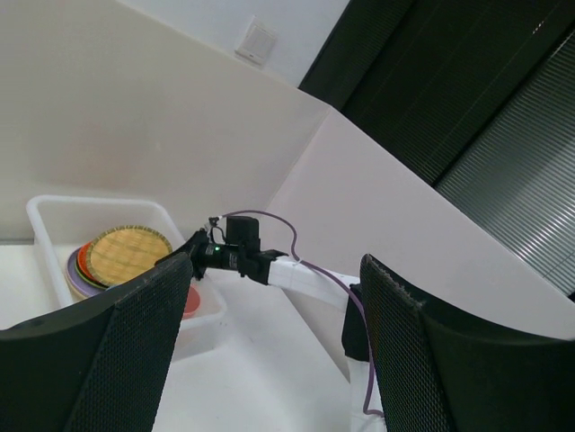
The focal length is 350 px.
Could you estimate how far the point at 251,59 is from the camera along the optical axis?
848mm

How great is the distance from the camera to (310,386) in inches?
35.31

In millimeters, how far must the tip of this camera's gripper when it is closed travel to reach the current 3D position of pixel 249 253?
595

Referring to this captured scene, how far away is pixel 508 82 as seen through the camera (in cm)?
225.1

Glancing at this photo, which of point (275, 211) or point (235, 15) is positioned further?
point (275, 211)

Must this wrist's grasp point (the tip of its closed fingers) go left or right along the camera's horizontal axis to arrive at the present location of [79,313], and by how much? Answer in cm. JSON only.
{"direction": "left", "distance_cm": 4.4}

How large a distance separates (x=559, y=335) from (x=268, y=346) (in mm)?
645

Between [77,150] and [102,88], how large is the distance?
145 mm

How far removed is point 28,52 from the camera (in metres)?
0.567

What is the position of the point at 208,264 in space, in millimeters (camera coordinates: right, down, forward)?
(-172, 98, 772)

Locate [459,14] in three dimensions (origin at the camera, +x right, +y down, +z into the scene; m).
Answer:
(1.207, -1.433, 2.451)

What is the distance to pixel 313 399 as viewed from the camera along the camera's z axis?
2.842 ft

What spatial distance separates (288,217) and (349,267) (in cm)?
27.9

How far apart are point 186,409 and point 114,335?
701 millimetres

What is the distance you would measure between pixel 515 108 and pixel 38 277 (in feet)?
8.548

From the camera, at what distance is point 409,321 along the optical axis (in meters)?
0.088

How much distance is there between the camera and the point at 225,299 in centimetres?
98.3

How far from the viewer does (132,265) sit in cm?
78.6

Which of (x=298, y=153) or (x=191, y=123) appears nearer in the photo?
(x=191, y=123)

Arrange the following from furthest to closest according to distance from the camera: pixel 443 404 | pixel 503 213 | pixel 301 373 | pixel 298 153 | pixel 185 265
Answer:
pixel 503 213 > pixel 298 153 > pixel 301 373 > pixel 185 265 > pixel 443 404

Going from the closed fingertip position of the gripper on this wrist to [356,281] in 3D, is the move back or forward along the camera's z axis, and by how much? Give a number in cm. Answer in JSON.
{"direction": "forward", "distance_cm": 49.1}

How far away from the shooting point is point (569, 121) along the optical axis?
2031mm

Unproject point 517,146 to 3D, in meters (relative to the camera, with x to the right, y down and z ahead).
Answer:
(1.454, -0.460, 2.206)

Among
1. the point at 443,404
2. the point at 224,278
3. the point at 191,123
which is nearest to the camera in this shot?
the point at 443,404

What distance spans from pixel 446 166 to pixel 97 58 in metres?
2.404

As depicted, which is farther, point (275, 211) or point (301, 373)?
point (275, 211)

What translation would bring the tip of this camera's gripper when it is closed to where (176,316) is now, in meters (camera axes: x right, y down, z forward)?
(-0.035, 0.020, -0.018)
